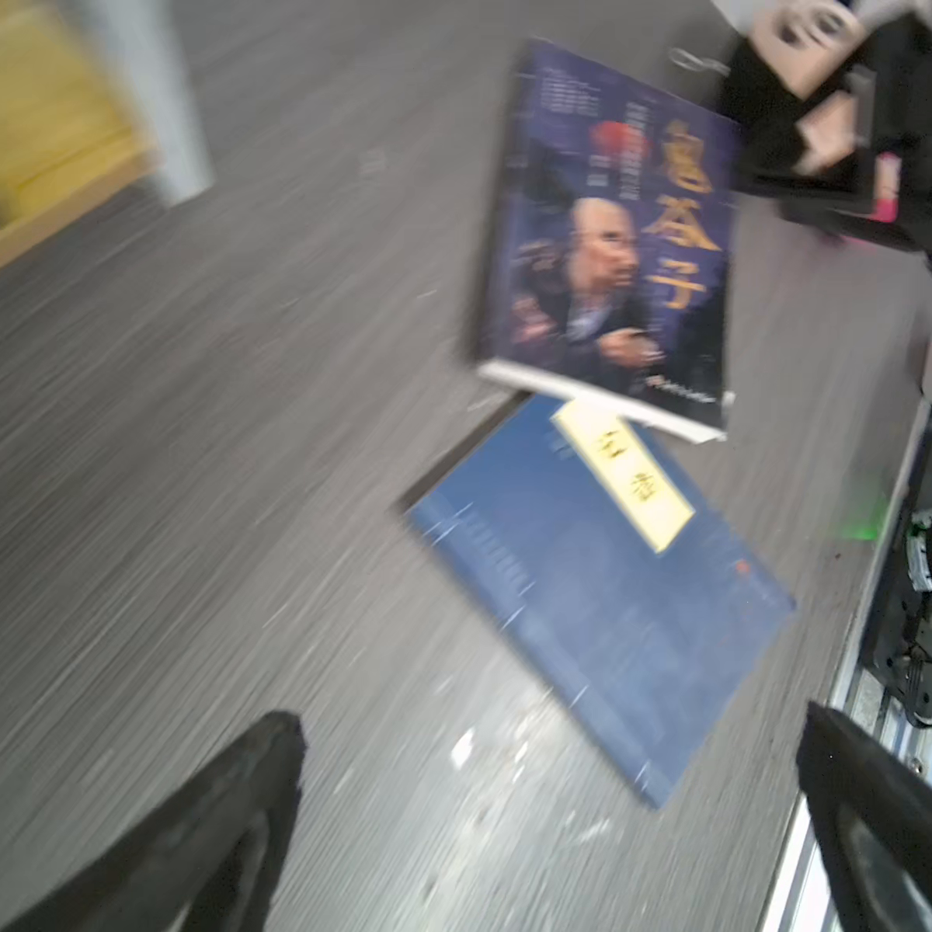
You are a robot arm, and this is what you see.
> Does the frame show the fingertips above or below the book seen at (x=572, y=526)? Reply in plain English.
In the frame, the fingertips are below the book seen at (x=572, y=526).
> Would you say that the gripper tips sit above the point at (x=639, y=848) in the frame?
Yes.
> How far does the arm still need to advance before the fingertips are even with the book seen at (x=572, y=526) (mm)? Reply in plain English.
Looking down the gripper's axis, the fingertips are behind the book seen at (x=572, y=526) by 157 mm.
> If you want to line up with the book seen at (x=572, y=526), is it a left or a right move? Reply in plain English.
To grasp the book seen at (x=572, y=526), the jaws have to slide right.
